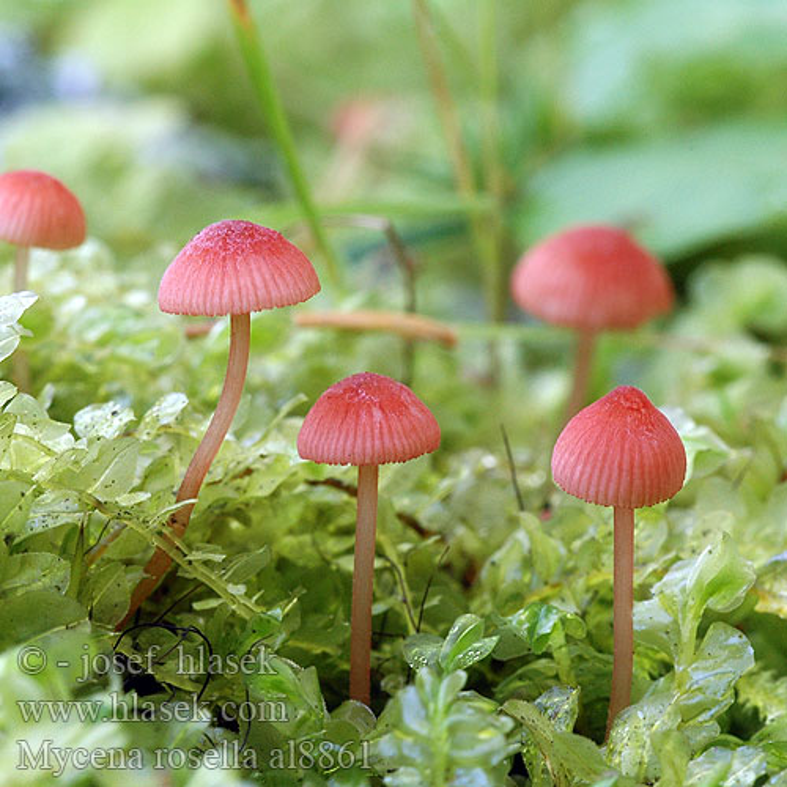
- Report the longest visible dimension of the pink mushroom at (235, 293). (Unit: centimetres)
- It comes to about 3.6 centimetres.
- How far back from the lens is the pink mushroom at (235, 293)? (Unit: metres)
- Its depth is about 0.117 metres.
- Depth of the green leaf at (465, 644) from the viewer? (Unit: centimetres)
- Maybe 11.8 centimetres.
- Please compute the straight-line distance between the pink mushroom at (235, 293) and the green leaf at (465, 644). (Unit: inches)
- approx 1.4 inches
